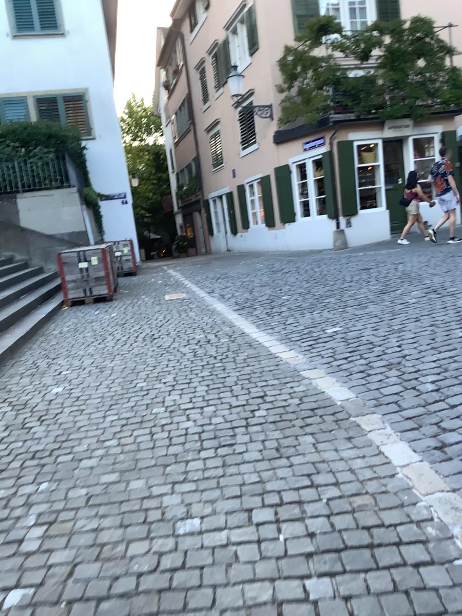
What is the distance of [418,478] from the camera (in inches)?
89.4

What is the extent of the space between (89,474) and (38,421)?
3.22 feet

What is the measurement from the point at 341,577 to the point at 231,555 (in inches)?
16.3

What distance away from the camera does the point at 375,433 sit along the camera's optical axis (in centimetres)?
279

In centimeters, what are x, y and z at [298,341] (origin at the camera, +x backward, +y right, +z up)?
(-477, 64, -38)

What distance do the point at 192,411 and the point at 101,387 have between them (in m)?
1.04

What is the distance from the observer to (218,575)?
1810 millimetres

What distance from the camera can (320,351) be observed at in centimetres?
440

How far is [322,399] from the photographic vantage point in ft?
11.1

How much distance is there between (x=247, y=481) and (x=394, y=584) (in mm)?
884

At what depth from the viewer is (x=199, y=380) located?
158 inches

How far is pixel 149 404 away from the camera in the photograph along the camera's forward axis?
3.59 m

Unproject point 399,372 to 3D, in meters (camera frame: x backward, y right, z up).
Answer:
(-3.56, 1.18, -0.50)

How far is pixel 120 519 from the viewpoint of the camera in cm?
220

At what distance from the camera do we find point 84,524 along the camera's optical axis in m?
2.19

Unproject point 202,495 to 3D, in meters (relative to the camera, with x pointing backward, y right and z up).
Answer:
(-2.33, -0.13, -0.89)

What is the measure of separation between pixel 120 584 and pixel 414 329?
3.37m

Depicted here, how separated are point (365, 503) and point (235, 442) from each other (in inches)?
35.4
